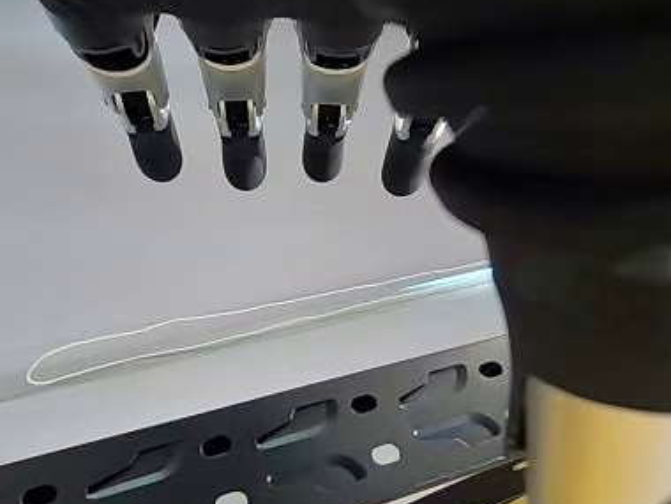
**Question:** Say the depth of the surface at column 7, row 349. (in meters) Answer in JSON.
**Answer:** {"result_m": 0.827}

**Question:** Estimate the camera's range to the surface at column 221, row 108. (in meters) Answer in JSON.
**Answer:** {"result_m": 0.183}

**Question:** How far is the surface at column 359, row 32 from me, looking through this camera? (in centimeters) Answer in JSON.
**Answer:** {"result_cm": 13.2}

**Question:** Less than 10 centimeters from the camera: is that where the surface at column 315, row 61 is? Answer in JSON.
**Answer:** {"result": false}

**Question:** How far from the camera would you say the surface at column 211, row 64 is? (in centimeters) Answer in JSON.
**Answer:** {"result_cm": 15.8}

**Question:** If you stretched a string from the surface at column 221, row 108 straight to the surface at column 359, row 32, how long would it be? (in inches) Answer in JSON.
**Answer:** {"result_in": 2.6}

